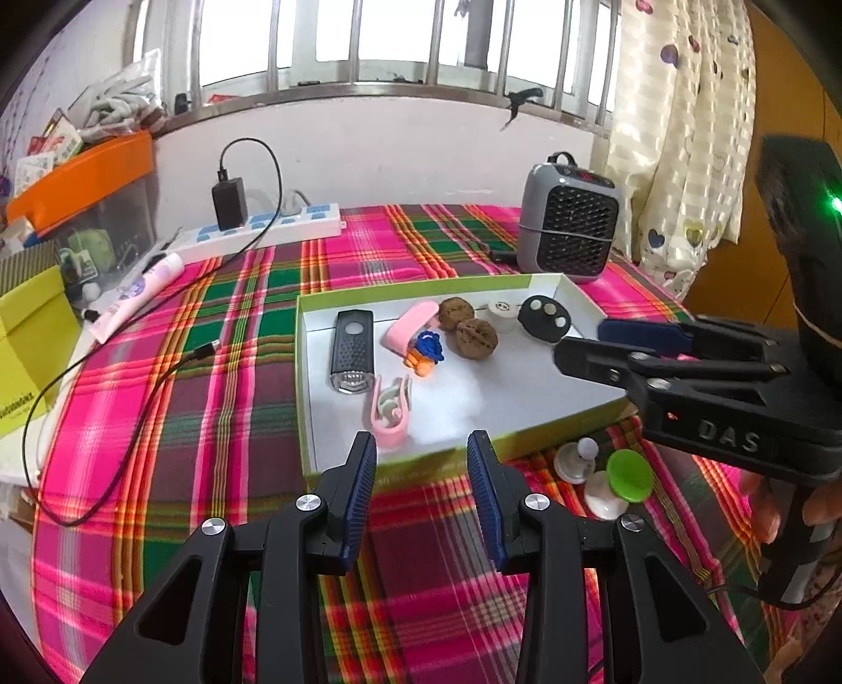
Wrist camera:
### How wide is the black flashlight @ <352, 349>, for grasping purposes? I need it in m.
0.027 m

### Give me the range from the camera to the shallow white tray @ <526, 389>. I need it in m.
0.219 m

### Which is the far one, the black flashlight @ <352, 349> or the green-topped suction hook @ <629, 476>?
the black flashlight

